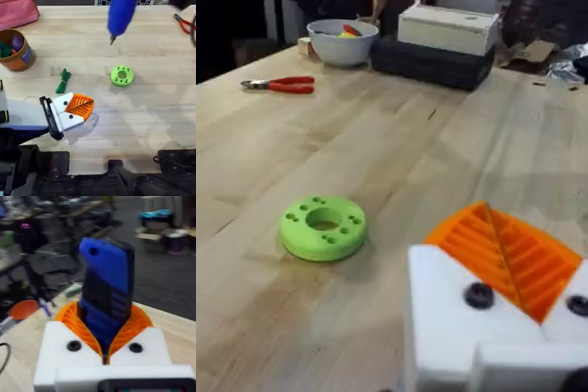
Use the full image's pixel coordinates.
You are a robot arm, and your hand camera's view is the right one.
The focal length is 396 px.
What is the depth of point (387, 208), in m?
0.466
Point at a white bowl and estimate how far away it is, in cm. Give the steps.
Position in the image: (341, 40)
Edges: (311, 41), (371, 44)
Apparent size = √((371 − 311)² + (44 − 41)²) = 60 px
Real size ≈ 12.6 cm
Depth = focal length × real size ÷ apparent size = 396 × 12.6 ÷ 60 = 83.2 cm
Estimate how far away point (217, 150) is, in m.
0.546
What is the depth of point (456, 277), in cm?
12.0
